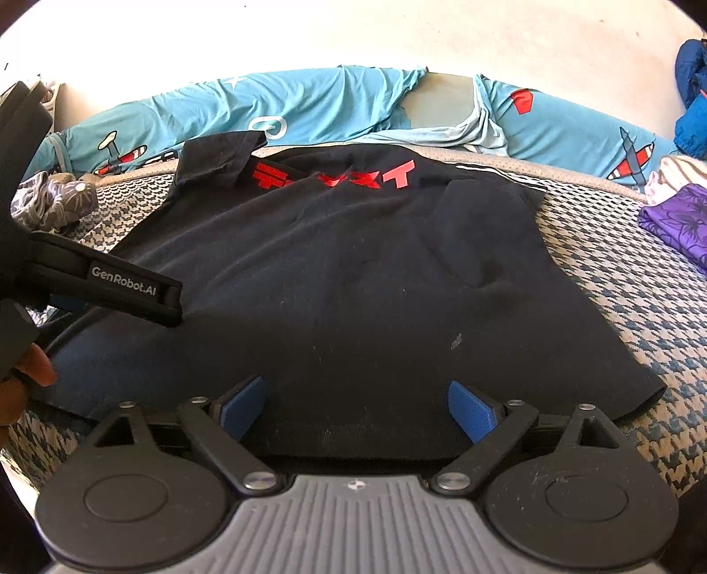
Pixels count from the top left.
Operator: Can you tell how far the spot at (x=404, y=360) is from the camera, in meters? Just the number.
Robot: 0.166
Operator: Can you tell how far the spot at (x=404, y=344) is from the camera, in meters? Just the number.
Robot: 0.175
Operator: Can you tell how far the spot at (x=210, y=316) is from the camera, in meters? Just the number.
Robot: 0.193
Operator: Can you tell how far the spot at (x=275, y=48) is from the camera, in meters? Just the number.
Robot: 0.492
